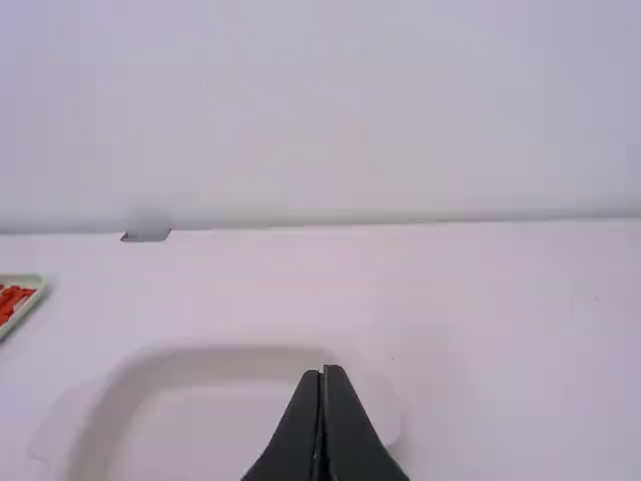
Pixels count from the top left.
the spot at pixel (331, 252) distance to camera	20.4 inches.
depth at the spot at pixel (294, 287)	17.7 inches.
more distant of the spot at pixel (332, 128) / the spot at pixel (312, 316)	The spot at pixel (332, 128).
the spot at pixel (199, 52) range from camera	19.1 inches.
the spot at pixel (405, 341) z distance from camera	14.7 inches.
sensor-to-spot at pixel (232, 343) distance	12.9 inches.
